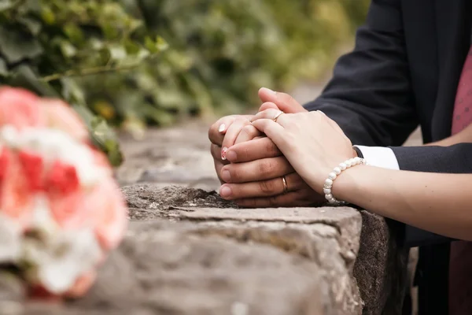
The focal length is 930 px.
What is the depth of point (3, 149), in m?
0.68
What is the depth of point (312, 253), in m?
0.84
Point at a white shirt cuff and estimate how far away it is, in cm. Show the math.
Location: (379, 157)
Edge pixels: (354, 146), (399, 166)
Span in pixels = √((399 − 354)² + (166 − 146)²) = 49 px
Physical span ≈ 5.7 cm
Distance from the camera = focal length × physical span / span in pixels = 930 × 5.7 / 49 = 108.2 cm
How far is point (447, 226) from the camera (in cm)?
96.9
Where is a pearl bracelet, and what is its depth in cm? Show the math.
Location: (335, 175)
Edge pixels: (326, 199), (355, 157)
Span in pixels = √((355 − 326)² + (199 − 157)²) = 51 px
Physical span ≈ 5.5 cm
Distance from the camera = focal length × physical span / span in pixels = 930 × 5.5 / 51 = 100.3 cm
